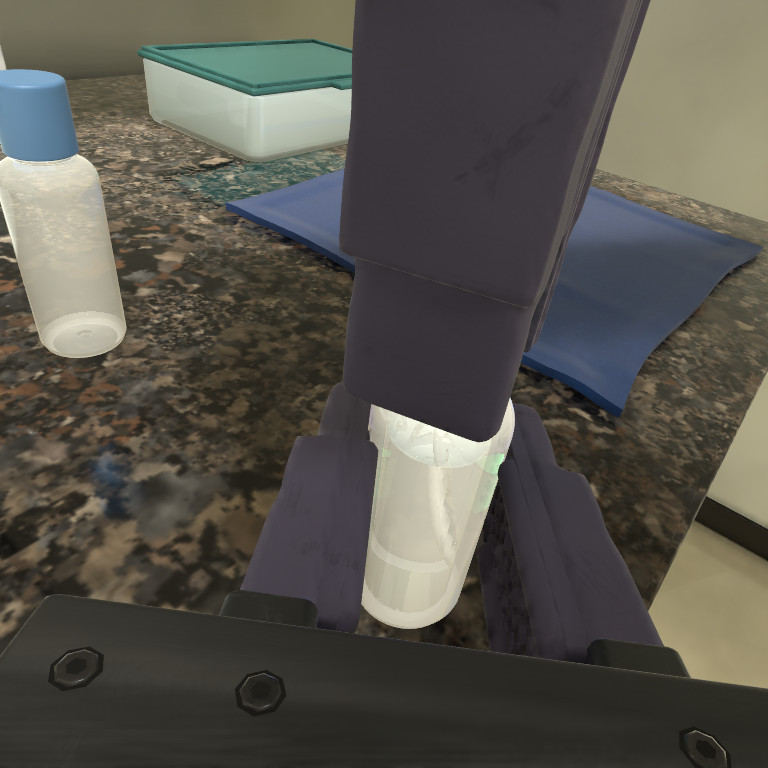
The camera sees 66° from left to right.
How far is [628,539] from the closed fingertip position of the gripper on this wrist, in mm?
83

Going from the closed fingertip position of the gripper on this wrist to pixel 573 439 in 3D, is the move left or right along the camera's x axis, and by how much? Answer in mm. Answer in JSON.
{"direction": "right", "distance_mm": 61}

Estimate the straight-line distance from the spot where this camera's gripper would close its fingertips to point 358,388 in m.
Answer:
0.05

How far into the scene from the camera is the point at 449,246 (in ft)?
0.25

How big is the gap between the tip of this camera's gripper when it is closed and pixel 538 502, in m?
0.05

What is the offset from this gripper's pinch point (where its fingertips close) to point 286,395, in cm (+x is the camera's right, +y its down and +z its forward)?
(-4.9, -1.0, 7.3)

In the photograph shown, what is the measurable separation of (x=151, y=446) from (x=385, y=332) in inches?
5.21

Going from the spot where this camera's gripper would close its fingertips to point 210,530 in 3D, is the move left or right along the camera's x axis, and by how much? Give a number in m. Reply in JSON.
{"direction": "left", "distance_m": 0.062}

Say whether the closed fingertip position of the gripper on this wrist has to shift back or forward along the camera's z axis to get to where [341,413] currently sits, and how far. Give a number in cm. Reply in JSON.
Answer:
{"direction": "back", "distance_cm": 2.3}

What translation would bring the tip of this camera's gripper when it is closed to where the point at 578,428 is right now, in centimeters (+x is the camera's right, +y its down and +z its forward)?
(6.5, 0.3, 7.7)

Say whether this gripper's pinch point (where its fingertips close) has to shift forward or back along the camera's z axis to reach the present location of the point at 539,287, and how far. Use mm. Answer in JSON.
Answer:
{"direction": "back", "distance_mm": 75}

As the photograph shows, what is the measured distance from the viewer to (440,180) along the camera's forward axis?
0.241ft

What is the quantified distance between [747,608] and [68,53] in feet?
4.96

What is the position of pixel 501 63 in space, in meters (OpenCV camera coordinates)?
(0.013, -0.035, 0.064)

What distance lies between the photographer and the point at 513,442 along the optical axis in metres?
0.13

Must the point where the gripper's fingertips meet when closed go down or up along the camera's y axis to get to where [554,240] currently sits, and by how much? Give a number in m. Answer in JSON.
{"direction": "up", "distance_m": 0.033}

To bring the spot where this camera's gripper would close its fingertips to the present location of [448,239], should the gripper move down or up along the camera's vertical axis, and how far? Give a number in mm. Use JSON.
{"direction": "up", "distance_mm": 34}

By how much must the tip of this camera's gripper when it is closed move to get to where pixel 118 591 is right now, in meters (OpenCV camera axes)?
(-0.081, 0.040, 0.002)

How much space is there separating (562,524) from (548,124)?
66mm

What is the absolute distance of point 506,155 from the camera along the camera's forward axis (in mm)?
69
